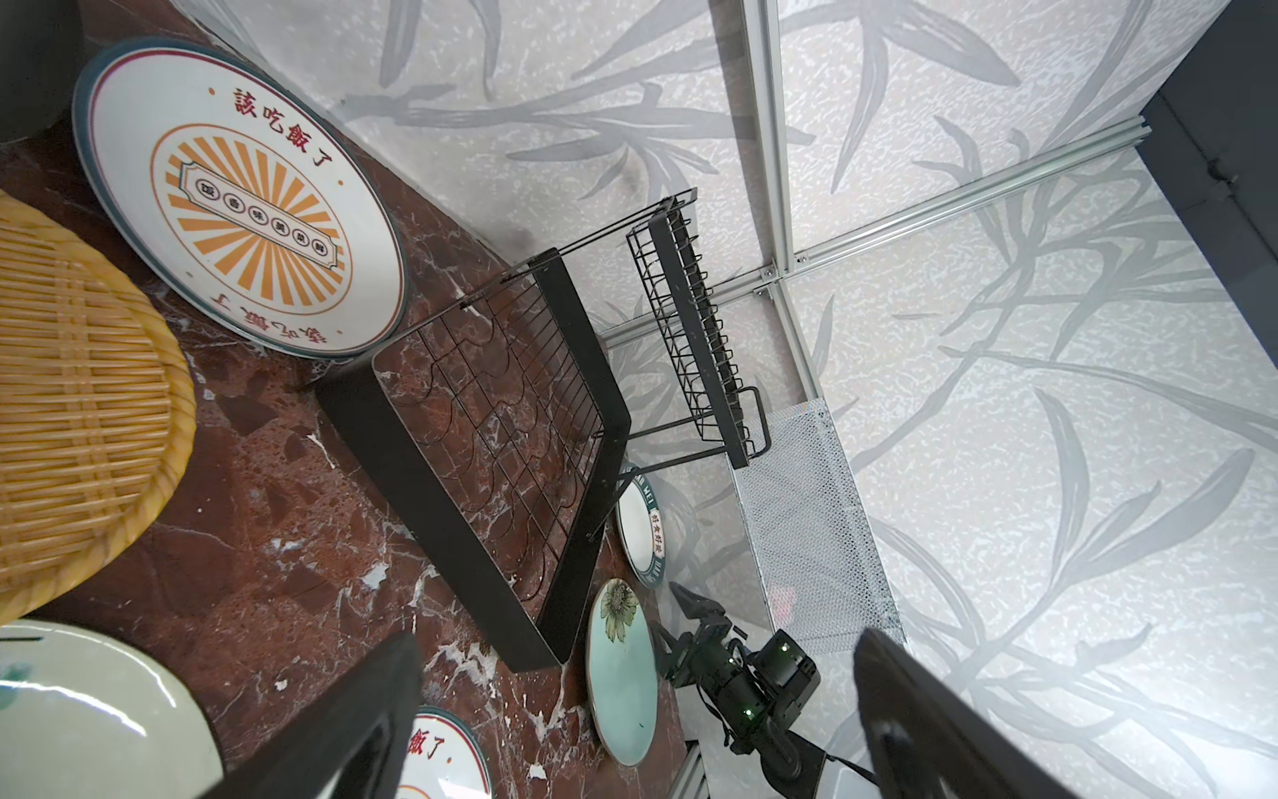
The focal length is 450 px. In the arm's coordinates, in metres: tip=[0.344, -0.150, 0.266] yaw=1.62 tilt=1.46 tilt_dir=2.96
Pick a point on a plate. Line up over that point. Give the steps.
Plate: at (228, 184)
Going straight down, the gripper lands: left of the picture
Offset right in the picture ≈ -0.116 m, after correcting for the viewing angle (in raw pixels, the point is right of the landing spot)
Offset up in the picture ≈ 0.276 m
Picture right, in the arm's axes = (cos(yaw), sin(yaw)) = (cos(1.62), sin(1.62)) = (-0.049, 0.999)
Picture up, in the arm's axes = (-sin(yaw), cos(yaw)) = (-0.999, -0.049)
Move = offset right × picture right + offset up × picture up = -0.116 × (-0.049, 0.999) + 0.276 × (-0.999, -0.049) = (-0.270, -0.129) m
Target = tip + move = (0.344, -0.150) + (-0.270, -0.129) = (0.074, -0.279) m
Distance to move = √((-0.270)² + (-0.129)²) = 0.299 m
Lined up to begin with (within 0.02 m)? 0.299 ≥ 0.02, so no
